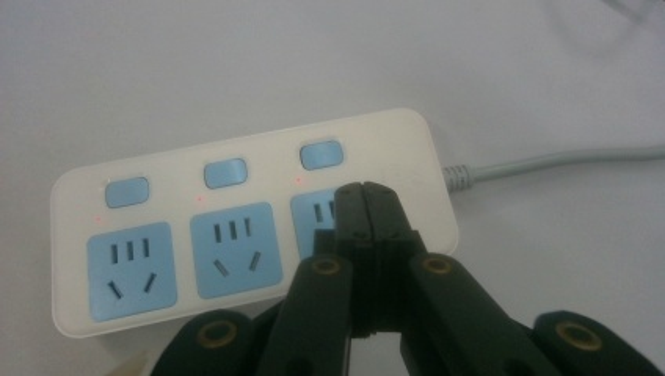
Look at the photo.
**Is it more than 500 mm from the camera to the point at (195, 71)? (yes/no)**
no

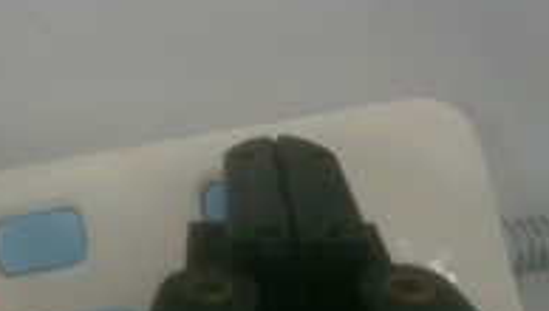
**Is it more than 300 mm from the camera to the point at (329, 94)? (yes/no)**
no

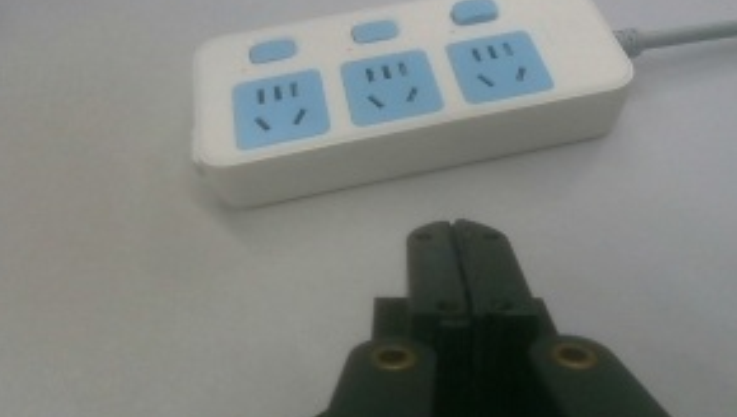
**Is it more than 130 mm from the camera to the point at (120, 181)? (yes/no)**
yes

